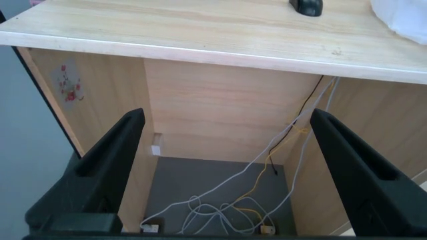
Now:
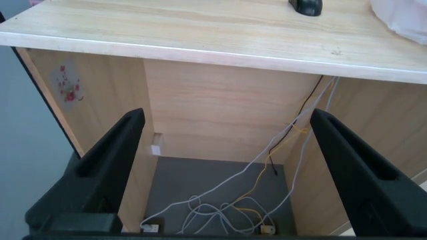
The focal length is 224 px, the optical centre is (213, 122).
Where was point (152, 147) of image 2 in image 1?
[152, 147]
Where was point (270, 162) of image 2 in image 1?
[270, 162]
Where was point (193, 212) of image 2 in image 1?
[193, 212]
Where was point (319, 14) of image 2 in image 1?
[319, 14]
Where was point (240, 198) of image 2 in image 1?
[240, 198]
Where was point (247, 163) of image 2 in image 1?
[247, 163]
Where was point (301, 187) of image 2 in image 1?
[301, 187]
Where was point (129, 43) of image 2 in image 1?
[130, 42]
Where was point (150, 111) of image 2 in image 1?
[150, 110]
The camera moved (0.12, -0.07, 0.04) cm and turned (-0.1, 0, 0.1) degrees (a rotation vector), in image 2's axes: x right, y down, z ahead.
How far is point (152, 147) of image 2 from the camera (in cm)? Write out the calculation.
Match in image 1: (152, 147)
Lens distortion: small
Corrected for the turn = (152, 147) rotated by (0.1, 0, -0.1) degrees = (152, 147)
Disparity in x = 152 - 152 = 0 px, too small to triangulate
Depth by eye ≈ 109.0 cm
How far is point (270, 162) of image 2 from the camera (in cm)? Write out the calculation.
Match in image 1: (270, 162)
Lens distortion: small
Corrected for the turn = (270, 162) rotated by (0.1, 0, -0.1) degrees = (270, 161)
Disparity in y = 161 - 162 = -1 px, too small to triangulate
Depth by eye ≈ 129.0 cm
